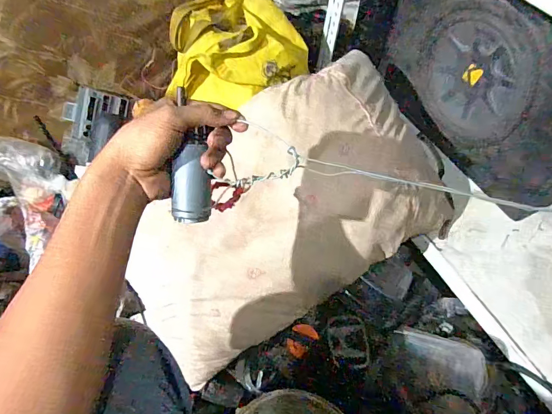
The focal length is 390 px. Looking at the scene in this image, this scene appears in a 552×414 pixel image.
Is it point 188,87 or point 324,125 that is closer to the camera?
point 324,125

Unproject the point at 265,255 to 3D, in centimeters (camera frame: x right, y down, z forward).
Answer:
(-1.6, 7.4, 58.6)

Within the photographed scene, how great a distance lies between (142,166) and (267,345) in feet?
1.568

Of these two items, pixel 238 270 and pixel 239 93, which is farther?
pixel 239 93

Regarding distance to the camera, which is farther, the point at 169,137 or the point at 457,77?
the point at 457,77

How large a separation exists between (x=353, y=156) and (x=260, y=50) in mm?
234

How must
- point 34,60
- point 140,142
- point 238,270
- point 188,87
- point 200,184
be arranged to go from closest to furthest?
point 140,142 < point 200,184 < point 238,270 < point 188,87 < point 34,60

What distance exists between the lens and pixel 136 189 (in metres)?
0.329

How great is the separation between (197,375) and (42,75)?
649mm

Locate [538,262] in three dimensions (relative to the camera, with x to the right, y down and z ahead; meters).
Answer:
(0.480, 0.101, 0.722)

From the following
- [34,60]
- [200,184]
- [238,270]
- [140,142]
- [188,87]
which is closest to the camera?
[140,142]

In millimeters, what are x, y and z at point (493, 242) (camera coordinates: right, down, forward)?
(407, 66, 738)

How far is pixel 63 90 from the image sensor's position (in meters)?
0.794

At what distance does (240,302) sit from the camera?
1.944 feet

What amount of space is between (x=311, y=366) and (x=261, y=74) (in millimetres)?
515

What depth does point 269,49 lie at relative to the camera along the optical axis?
640 millimetres

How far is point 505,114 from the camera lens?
70.7cm

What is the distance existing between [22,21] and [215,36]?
1.185 feet

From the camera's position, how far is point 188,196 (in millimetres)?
351

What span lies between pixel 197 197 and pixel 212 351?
13.93 inches

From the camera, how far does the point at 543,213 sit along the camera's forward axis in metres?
0.768

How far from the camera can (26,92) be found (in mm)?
761

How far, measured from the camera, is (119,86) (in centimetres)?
83.4
